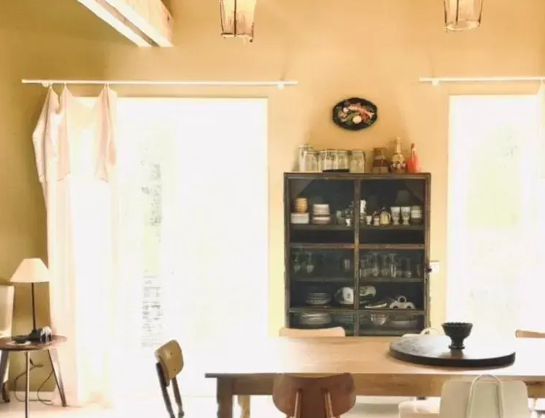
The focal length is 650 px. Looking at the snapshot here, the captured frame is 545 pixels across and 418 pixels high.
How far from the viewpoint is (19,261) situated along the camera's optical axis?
16.2ft

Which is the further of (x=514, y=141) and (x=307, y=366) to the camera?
(x=514, y=141)

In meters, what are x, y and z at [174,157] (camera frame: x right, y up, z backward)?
(-0.75, 0.39, -5.03)

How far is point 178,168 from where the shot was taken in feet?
16.5

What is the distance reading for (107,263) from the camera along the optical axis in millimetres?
4768

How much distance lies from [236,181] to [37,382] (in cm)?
214

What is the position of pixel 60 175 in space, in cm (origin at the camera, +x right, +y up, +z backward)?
(-151, 24, -471)

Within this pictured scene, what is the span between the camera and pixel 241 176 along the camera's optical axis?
16.3 feet

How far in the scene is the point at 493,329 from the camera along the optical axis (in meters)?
4.75

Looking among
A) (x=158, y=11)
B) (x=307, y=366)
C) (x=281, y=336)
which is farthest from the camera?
(x=158, y=11)

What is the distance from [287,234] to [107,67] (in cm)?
184

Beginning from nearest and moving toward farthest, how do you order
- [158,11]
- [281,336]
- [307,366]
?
[307,366] < [281,336] < [158,11]

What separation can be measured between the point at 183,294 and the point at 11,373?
55.7 inches

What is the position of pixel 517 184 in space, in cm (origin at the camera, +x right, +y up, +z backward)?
(181, 18, -471)

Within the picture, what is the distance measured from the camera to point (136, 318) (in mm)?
5013

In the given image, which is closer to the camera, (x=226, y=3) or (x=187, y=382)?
(x=226, y=3)

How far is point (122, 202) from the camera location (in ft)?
16.3

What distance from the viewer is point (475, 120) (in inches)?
187

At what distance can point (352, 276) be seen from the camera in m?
4.51

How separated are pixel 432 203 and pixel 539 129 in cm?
89

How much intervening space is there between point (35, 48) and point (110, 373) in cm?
245

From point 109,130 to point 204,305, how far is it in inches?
58.6

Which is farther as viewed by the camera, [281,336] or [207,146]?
[207,146]
